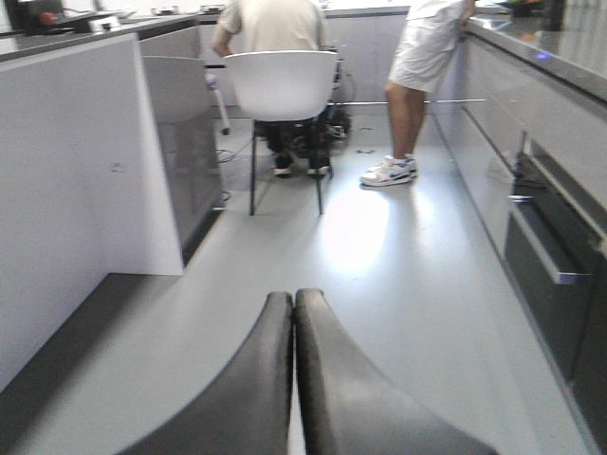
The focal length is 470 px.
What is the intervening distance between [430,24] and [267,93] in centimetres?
81.3

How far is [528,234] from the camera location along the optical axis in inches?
49.70

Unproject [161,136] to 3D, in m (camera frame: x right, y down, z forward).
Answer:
(-0.470, -0.260, 1.695)

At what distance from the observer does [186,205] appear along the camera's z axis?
1.949 m

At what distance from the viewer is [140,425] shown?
1243mm

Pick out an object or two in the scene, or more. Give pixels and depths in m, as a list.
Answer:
- white chair (282, 85): 2.125 m
- standing person (416, 85): 2.324 m

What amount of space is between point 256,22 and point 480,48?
1.003m

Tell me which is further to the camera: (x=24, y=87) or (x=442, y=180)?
(x=442, y=180)

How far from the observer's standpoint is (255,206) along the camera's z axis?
2445 millimetres

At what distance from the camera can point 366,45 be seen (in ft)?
12.209

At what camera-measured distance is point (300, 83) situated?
6.977 feet

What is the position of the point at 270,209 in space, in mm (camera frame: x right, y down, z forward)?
(-109, 10, 2396)

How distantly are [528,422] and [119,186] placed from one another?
1.496 meters

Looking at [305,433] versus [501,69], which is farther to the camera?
[501,69]

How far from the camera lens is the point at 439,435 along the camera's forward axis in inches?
2.37

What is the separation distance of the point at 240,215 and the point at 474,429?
1.483 metres

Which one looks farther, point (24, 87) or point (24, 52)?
point (24, 87)

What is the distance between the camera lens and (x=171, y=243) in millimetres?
1838
